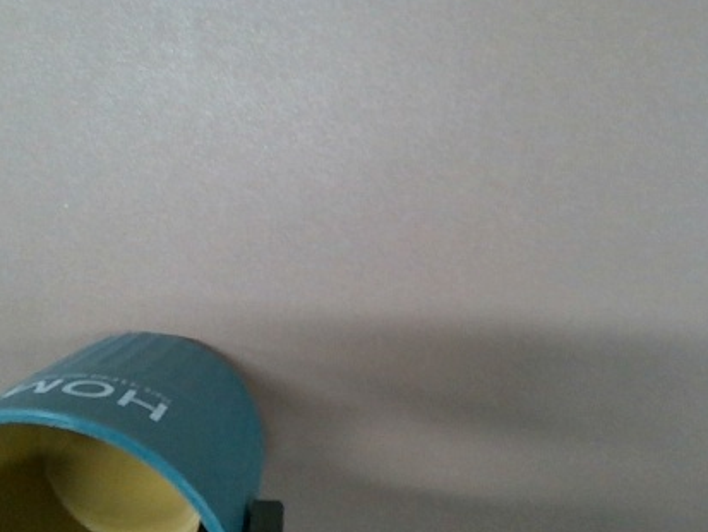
- What is the true 3D distance from the cup seen at (48,531) to the surface at (446,242), in m?
= 0.146
- What is the true 3D distance from the surface at (607,429) to the surface at (443,237), in m?
= 0.078
- What is the true 3D distance from the surface at (246,108) to the surface at (618,294), in m?
= 0.125
- What is the true 3D distance from the surface at (547,467) to the surface at (285,133), in m?
= 0.131
- What's the camera depth reading for the cup seen at (48,531), in m?
= 0.183
- Compute the depth of the surface at (285,133) in camera coordinates. Give it in m.
= 0.203
- distance from camera to the surface at (446,242), in m?
= 0.205
- distance camera the surface at (607,429)
Give it in m.
= 0.208
